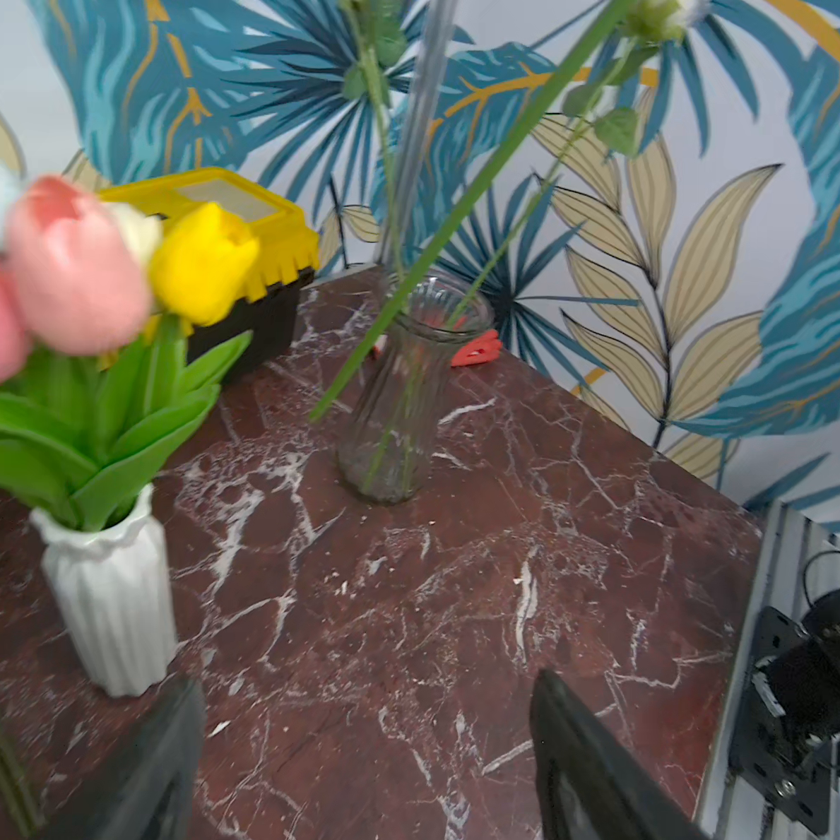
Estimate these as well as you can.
Query: Placing a thin print of this photo face up on a lightbox and looking down, which side would the white vase appear on: right or left?
Result: left
Query: If I draw an arrow from the white vase to the gripper, does it point left or right?
Result: right
